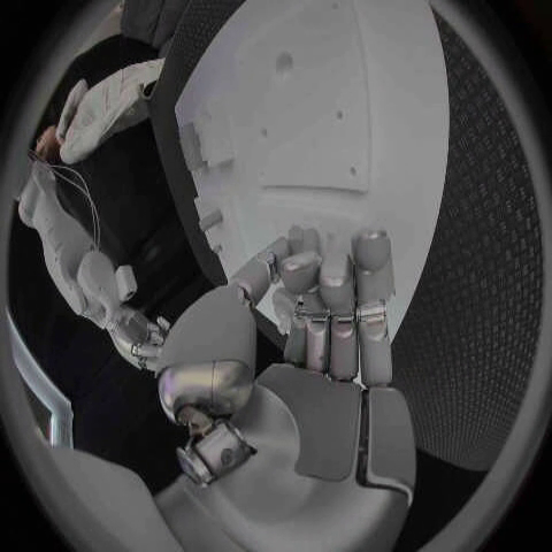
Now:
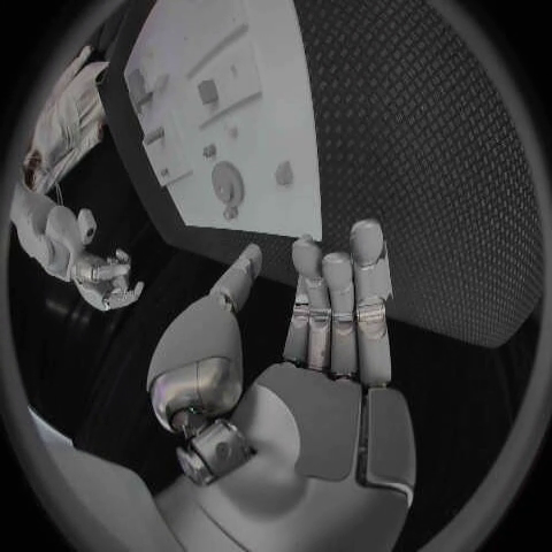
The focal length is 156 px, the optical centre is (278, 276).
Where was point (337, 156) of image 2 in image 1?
[404, 361]
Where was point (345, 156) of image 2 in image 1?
[411, 364]
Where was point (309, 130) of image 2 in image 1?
[391, 332]
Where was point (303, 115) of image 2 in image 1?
[390, 320]
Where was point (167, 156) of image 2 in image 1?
[222, 236]
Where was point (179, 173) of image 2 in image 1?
[234, 258]
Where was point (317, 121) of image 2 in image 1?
[402, 334]
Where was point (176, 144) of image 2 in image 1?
[235, 235]
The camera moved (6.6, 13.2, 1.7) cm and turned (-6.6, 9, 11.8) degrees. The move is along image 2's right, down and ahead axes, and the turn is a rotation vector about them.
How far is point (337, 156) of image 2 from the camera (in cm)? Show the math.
Match in image 1: (404, 361)
Lens distortion: too large to triangulate
Estimated depth ≈ 14.0 cm
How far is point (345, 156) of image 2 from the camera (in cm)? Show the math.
Match in image 1: (411, 364)
Lens distortion: too large to triangulate
Estimated depth ≈ 13.6 cm
